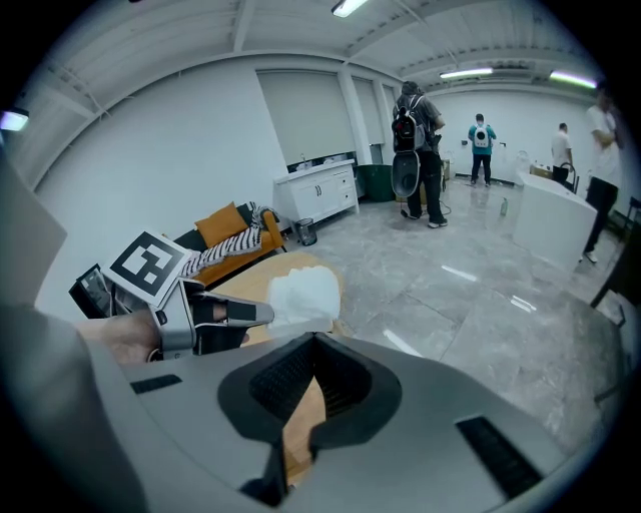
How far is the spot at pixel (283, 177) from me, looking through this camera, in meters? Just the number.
1.55
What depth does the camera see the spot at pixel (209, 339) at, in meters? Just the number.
0.12
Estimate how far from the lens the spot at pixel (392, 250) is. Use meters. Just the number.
1.23
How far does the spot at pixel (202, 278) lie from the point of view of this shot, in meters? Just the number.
1.22
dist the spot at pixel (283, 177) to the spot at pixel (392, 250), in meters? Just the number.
1.36
